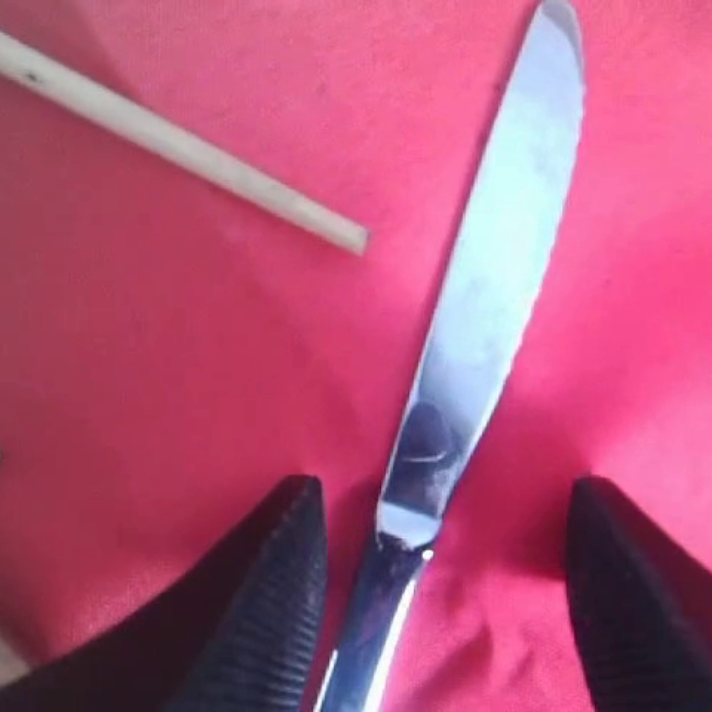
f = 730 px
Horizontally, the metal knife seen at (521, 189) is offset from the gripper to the right.
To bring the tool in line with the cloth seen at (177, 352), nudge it left.
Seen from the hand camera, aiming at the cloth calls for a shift up.
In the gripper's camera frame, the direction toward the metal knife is up.
